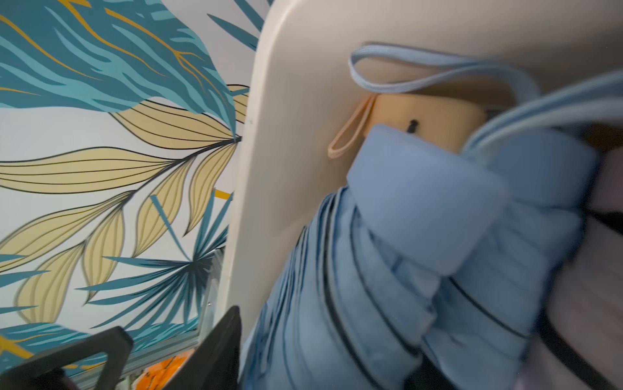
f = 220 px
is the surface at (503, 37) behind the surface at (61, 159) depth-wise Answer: no
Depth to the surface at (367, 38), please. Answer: Measured from the camera, the surface at (367, 38) is 8.3 cm away.
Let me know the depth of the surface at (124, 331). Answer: The camera sees the surface at (124, 331) at a depth of 13.5 cm.
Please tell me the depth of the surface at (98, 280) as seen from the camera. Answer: The camera's distance to the surface at (98, 280) comes out to 41.0 cm.
